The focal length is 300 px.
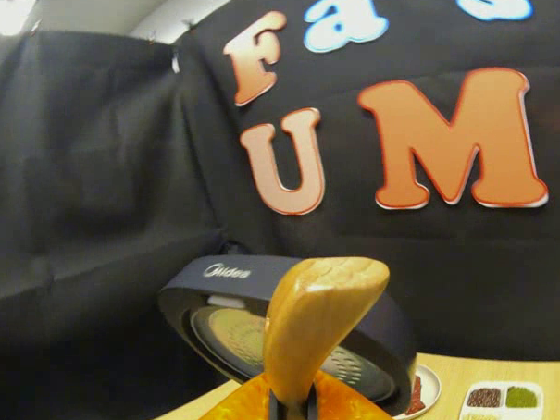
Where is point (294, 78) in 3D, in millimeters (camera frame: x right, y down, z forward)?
(33, -365, 651)

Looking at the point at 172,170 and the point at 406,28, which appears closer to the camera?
the point at 406,28

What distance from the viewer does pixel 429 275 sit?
566 millimetres

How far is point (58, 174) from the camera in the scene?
2.284ft

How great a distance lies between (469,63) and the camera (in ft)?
1.38

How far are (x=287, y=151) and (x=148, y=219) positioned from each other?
50.5cm

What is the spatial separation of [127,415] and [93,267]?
0.64 m

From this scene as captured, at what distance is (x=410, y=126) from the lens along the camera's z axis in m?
0.54

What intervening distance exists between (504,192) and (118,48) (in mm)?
1276

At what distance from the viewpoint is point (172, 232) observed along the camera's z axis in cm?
88.6

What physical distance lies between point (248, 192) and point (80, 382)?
0.91 metres

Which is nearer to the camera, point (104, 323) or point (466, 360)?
point (466, 360)

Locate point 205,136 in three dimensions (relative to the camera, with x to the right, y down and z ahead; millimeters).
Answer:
(-243, -274, 912)

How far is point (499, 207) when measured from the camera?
0.45m

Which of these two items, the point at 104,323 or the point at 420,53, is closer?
the point at 420,53

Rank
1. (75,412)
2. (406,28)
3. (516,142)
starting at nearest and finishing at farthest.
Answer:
1. (516,142)
2. (406,28)
3. (75,412)

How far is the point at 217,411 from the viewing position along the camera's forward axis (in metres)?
0.08

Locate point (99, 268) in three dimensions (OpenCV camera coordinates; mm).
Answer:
(-535, 182, 736)

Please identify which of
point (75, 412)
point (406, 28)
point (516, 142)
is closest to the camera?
point (516, 142)

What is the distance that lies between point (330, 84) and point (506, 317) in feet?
2.27

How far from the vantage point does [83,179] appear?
0.75 meters

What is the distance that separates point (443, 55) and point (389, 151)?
0.897 feet

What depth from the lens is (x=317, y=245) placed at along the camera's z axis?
0.74m
